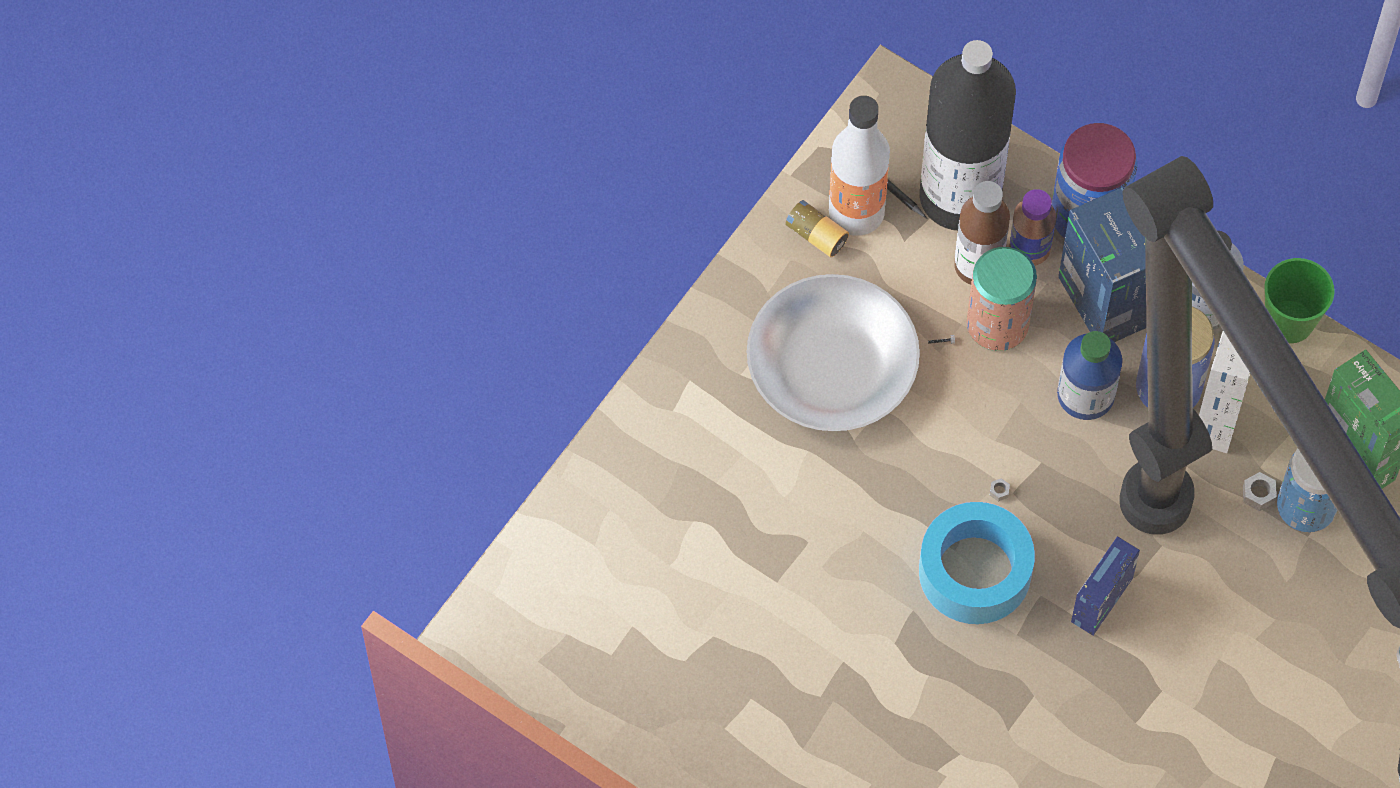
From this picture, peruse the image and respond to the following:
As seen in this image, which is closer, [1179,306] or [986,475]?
[1179,306]

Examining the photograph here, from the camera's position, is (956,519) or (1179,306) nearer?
(1179,306)

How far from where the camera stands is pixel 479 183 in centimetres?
545.9

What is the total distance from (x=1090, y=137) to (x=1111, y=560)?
1.488ft

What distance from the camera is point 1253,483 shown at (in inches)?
169.15

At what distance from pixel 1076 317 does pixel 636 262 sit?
1.135 meters

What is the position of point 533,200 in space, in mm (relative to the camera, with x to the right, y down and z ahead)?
(-219, -254, 5449)

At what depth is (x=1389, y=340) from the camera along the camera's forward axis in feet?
17.594

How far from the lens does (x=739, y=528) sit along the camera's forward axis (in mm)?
4289

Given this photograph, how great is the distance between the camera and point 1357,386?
4170 mm

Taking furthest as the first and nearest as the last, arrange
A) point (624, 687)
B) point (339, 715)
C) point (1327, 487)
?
point (339, 715) → point (624, 687) → point (1327, 487)

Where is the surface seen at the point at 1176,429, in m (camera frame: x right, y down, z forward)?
(0.471, 0.035, 4.100)

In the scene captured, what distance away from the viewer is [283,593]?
205.57 inches

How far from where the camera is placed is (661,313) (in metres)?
5.381

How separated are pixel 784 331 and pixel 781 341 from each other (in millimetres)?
11

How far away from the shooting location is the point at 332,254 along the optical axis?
5.417m

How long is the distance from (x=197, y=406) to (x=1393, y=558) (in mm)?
2032
